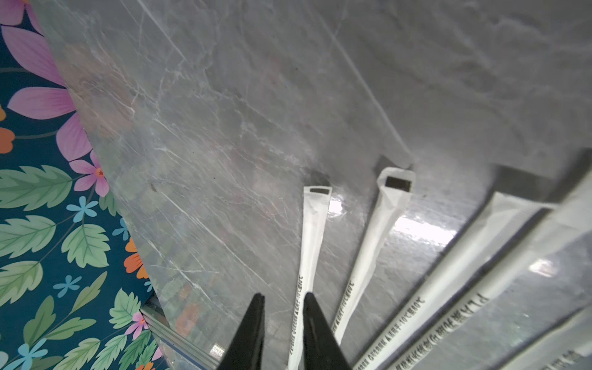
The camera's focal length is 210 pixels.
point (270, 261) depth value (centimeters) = 16.1
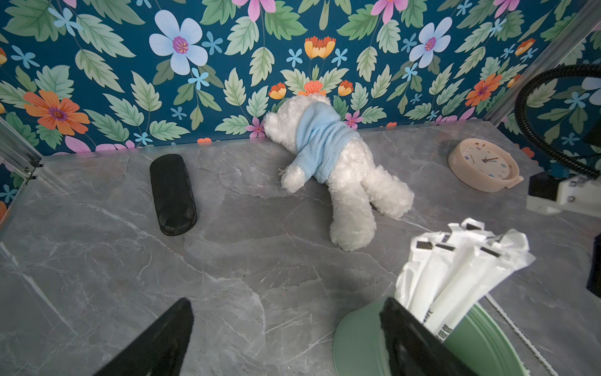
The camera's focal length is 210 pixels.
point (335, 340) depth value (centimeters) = 28.0
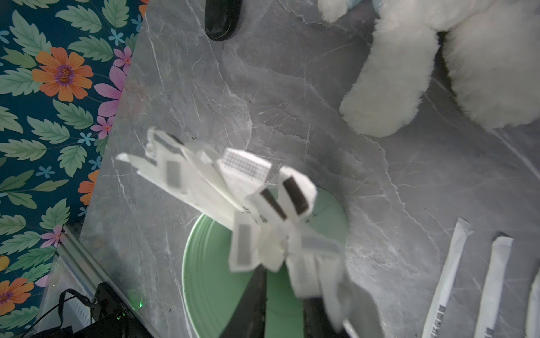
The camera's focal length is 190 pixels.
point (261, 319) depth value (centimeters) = 7.2
